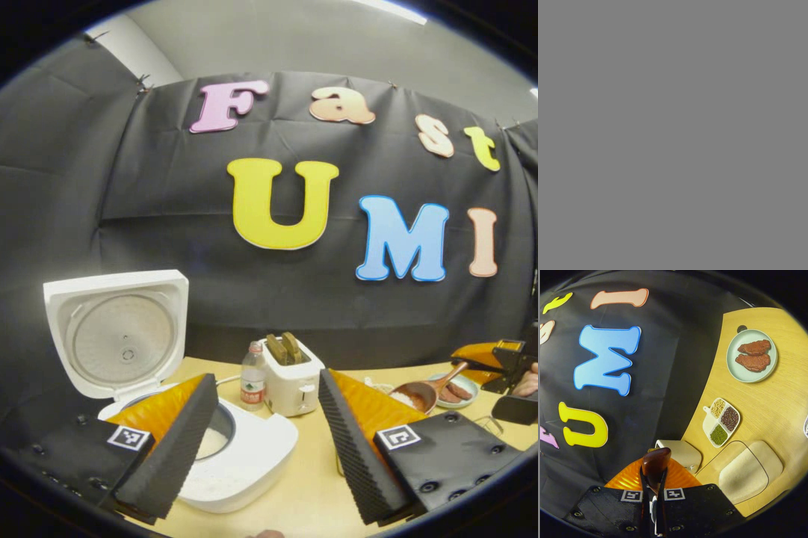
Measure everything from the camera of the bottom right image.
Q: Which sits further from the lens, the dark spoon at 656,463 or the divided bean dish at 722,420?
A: the divided bean dish
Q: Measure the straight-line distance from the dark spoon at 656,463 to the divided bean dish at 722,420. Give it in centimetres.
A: 35.9 centimetres
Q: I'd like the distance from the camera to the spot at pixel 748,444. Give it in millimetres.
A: 272 millimetres
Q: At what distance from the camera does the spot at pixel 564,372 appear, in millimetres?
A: 396 millimetres
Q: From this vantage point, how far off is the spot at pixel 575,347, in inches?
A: 14.4 inches
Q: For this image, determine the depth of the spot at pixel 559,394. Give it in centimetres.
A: 42.9 centimetres
